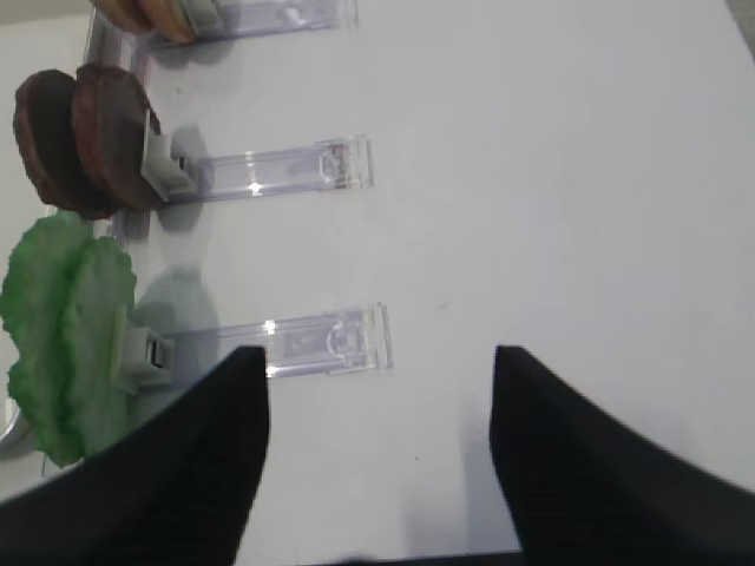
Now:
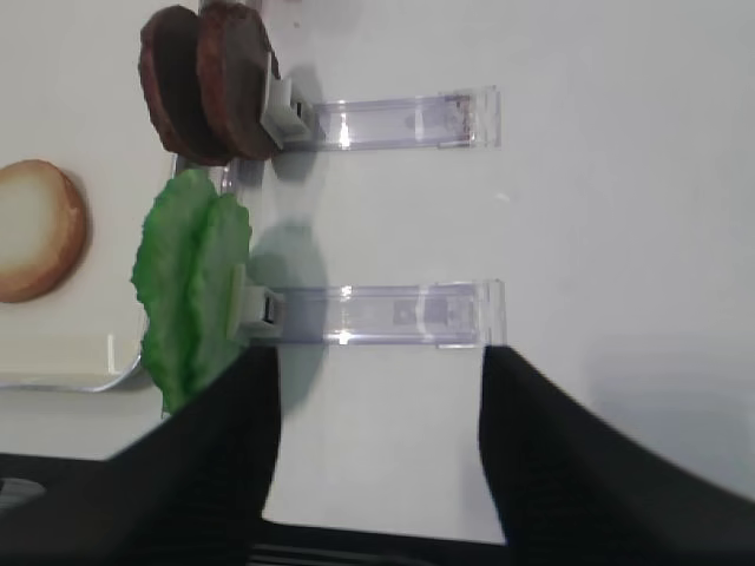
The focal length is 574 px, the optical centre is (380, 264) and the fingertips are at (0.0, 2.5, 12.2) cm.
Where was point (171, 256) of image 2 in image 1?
[40, 288]
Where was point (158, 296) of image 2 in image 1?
[26, 324]
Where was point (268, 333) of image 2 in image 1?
[157, 379]
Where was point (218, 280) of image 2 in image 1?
[97, 320]
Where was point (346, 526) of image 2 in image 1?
out of view
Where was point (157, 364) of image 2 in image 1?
[26, 395]
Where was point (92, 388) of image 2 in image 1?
out of view
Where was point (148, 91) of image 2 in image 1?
[23, 146]
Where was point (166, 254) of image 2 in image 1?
[36, 285]
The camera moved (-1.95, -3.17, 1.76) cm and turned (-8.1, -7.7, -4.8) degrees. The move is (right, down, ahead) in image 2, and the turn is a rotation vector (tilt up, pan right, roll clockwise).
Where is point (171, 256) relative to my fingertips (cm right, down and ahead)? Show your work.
Same point in image 1: (40, 288)
Lens distortion: small
With the camera's turn undone = (40, 288) rotated by (8.1, 7.7, 4.8) degrees = (138, 184)
Disparity in y = 184 − 256 = -72 px
Pixels from centre = 184 − 264 = -80 px
Depth = (focal length × move down − pixels from centre × move ahead) / disparity = (574 × (-3.17) − (-80) × 1.76) / (-72) = (-1819.58 − (-140.8)) / (-72) = -1678.78 / (-72) = 23.3 cm
Right of the camera = (x − centre x) × depth / focal length = (171 − 380) × 23.3 / 574 = -8.5 cm
Down from the camera = (y − centre y) × depth / focal length = (256 − 264) × 23.3 / 574 = -0.3 cm
From the fingertips = (right, down, depth) − fingertips = (-8.5, -0.3, 23.3) − (0.0, 2.5, 12.2) = (-8.5, -2.8, 11.1) cm
If I closed now, would that point be between the fingertips? no
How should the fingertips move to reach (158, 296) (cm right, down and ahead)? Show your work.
Same point in image 1: (26, 324)
Lens distortion: small
With the camera's turn undone = (26, 324) rotated by (8.1, 7.7, 4.8) degrees = (125, 217)
Disparity in y = 217 − 296 = -79 px
Pixels from centre = 217 − 264 = -47 px
Depth = (focal length × move down − pixels from centre × move ahead) / disparity = (574 × (-3.17) − (-47) × 1.76) / (-79) = (-1819.58 − (-82.72)) / (-79) = -1736.86 / (-79) = 22.0 cm
Right of the camera = (x − centre x) × depth / focal length = (158 − 380) × 22.0 / 574 = -8.5 cm
Down from the camera = (y − centre y) × depth / focal length = (296 − 264) × 22.0 / 574 = 1.2 cm
From the fingertips = (right, down, depth) − fingertips = (-8.5, 1.2, 22.0) − (0.0, 2.5, 12.2) = (-8.5, -1.3, 9.8) cm
If I closed now, would that point be between the fingertips? no
